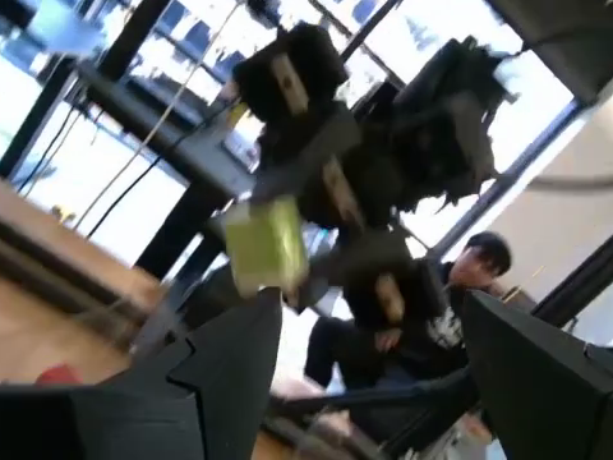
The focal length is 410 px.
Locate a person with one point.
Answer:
(462, 288)

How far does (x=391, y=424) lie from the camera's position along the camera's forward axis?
0.643 m

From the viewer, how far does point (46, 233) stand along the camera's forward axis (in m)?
0.636

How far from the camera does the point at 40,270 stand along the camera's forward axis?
0.571 m

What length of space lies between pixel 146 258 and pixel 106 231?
1455 mm

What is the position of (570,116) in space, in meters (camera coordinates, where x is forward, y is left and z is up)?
(2.952, -1.968, 0.844)

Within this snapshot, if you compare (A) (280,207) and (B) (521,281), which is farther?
(B) (521,281)

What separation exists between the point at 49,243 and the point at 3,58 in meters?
3.050

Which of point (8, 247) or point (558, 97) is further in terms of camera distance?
point (558, 97)

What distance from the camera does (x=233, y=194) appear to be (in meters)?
0.908

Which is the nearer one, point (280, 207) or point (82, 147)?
point (280, 207)

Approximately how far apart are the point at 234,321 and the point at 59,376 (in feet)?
1.424

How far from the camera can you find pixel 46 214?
0.673m

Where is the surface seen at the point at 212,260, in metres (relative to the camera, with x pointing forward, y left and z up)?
(0.966, 0.214, -0.069)

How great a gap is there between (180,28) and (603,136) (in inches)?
121.98

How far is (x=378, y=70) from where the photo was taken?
10.161 feet

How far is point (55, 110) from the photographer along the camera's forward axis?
195.7 centimetres

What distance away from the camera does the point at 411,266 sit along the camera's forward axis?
23.5 cm
